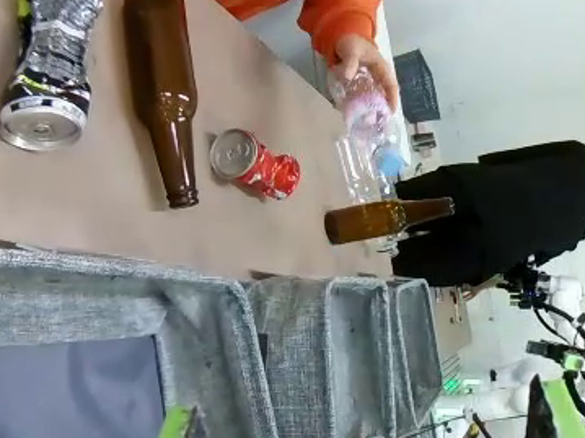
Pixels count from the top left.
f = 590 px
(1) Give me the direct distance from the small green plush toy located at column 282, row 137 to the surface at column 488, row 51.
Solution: I can't answer that: there isn't a small green plush toy in the photo.
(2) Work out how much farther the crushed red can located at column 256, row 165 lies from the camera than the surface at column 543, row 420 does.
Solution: 47.8 cm.
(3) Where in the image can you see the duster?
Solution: I can't answer that: there isn't a duster in the photo.
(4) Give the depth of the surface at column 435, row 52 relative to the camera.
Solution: 323.5 cm.
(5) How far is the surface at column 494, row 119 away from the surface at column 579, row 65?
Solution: 78.6 cm.
